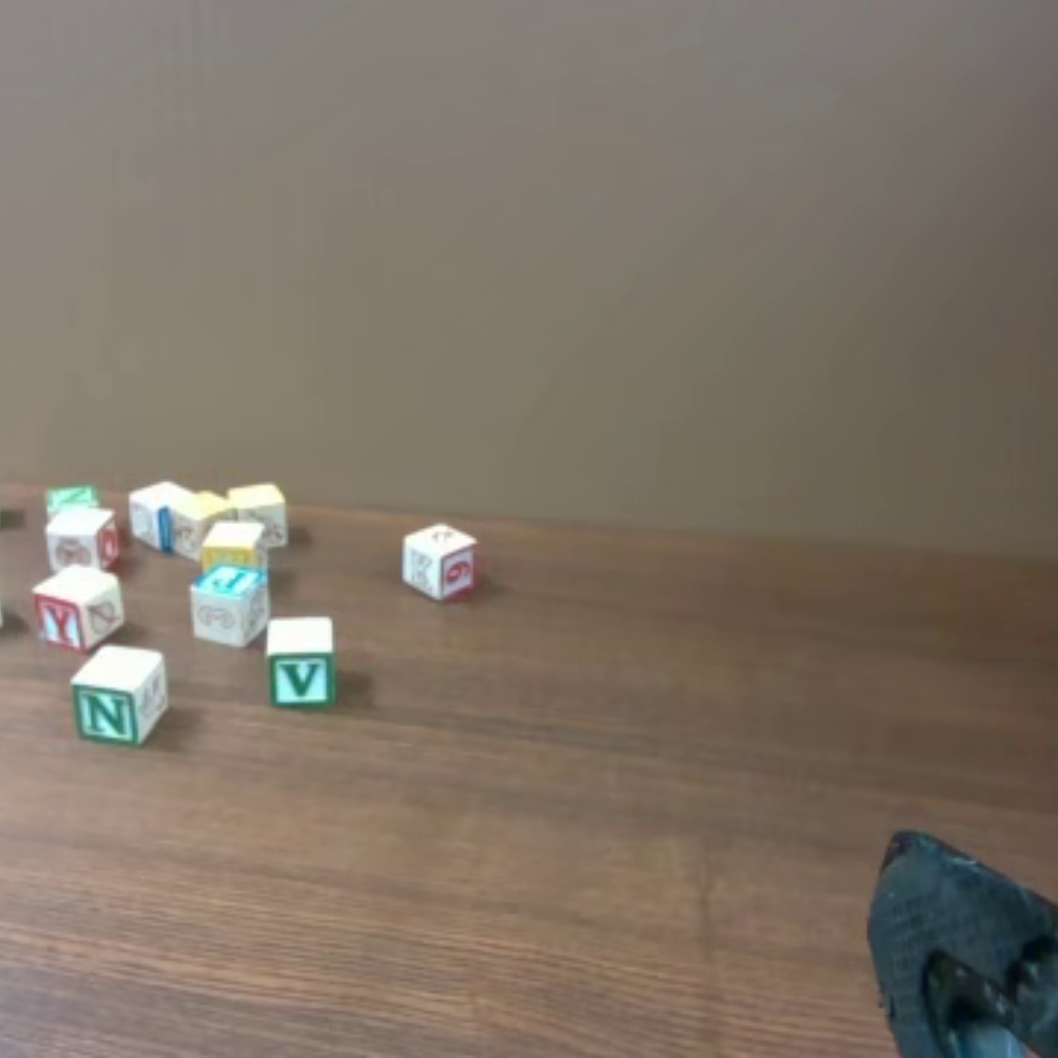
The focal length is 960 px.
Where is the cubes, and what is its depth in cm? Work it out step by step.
Position in the image: (121, 697)
Opposite edges: (74, 696), (168, 696)
Apparent span = 168 − 74 = 94 px
True span ≈ 3.9 cm
Depth = focal length × true span / apparent span = 960 × 3.9 / 94 = 39.8 cm
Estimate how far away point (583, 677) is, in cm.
46.9
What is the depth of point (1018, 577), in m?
0.580
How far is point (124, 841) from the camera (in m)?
0.361
